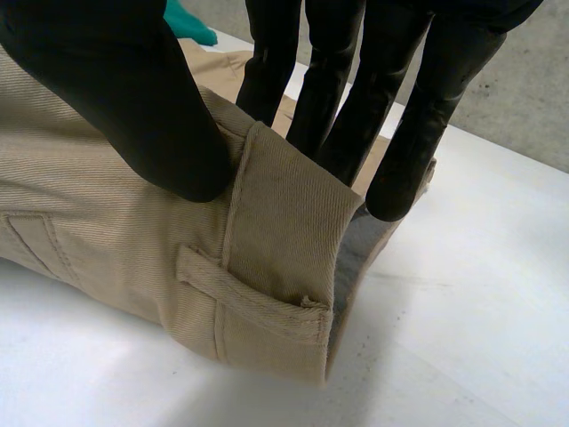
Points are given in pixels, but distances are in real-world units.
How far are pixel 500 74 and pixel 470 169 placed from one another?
0.238 m

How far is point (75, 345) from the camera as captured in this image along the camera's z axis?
0.458 feet

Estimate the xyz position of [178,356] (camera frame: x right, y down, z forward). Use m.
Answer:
(-0.043, 0.061, 0.147)

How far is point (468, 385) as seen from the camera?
0.557 feet

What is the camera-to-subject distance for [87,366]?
134 millimetres

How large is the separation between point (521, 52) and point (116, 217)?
0.644 m

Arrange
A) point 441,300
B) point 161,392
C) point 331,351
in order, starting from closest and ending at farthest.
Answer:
1. point 161,392
2. point 331,351
3. point 441,300

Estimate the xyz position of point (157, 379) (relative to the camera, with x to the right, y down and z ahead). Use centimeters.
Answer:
(-4.9, 6.6, 13.7)

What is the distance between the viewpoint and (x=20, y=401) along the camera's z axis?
0.120m

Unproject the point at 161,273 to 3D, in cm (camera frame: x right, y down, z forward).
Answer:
(-4.2, 2.2, 12.2)

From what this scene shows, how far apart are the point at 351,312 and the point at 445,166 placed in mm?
300

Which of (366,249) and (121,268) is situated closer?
(121,268)

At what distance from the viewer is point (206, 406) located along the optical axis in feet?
0.438

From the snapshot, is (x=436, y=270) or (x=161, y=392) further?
(x=436, y=270)

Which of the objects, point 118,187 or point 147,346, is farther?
point 147,346

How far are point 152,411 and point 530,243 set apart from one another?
1.080 feet

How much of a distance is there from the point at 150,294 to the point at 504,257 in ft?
0.895

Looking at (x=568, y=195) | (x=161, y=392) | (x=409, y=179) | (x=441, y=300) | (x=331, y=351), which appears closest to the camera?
(x=409, y=179)

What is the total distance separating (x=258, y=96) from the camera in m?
0.145

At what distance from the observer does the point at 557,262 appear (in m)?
0.293

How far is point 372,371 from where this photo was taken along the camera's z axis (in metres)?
0.163

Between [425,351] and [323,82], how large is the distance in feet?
0.469

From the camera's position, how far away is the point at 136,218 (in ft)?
0.379
